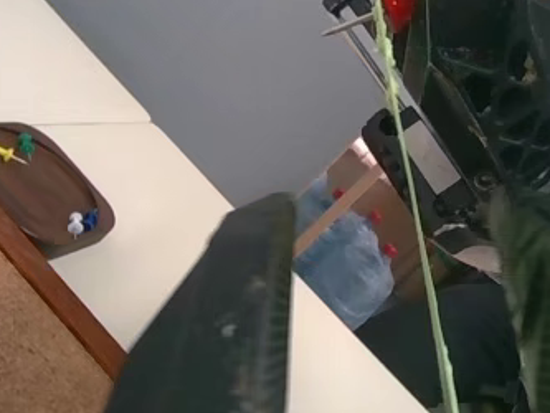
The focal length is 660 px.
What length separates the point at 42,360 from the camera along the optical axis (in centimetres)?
28.5

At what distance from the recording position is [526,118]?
11.9 centimetres

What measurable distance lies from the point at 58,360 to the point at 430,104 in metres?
0.225

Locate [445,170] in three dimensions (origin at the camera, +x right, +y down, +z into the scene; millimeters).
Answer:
(39, -8, 145)

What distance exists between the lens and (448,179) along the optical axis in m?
0.145

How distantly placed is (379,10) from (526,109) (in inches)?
1.32

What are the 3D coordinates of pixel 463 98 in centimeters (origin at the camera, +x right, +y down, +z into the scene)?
(3.4, -2.0, 11.4)

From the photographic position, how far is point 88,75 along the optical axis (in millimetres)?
604

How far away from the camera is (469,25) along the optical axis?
107mm

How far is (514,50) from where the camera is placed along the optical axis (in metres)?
0.110

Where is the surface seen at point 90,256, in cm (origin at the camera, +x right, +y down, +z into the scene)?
(-10.5, 2.8, 38.9)

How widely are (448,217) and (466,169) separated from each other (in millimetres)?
18

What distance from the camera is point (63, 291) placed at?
32.3 centimetres

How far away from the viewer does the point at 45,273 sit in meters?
0.323

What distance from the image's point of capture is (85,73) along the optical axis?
0.600 m
